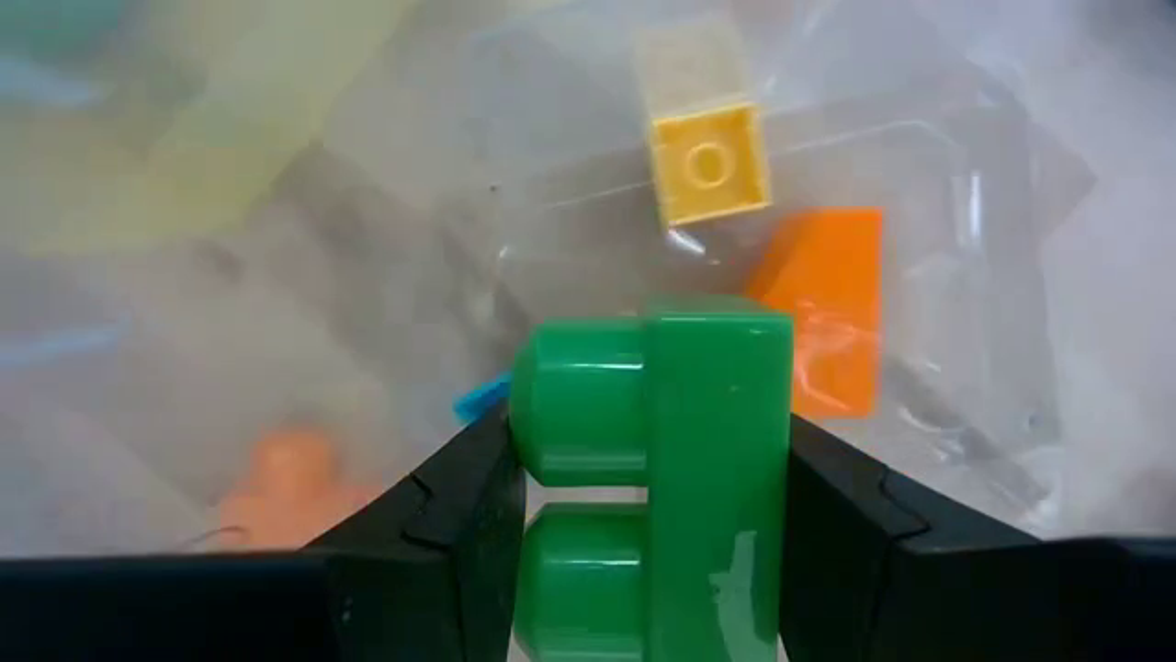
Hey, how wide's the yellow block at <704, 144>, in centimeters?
~3.3 centimeters
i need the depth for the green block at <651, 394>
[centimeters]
~8.1 centimeters
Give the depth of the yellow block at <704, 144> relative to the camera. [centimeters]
~18.1 centimeters
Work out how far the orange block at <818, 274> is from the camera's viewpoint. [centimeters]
~17.6 centimeters
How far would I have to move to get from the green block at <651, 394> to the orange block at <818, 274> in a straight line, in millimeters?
~115 millimeters
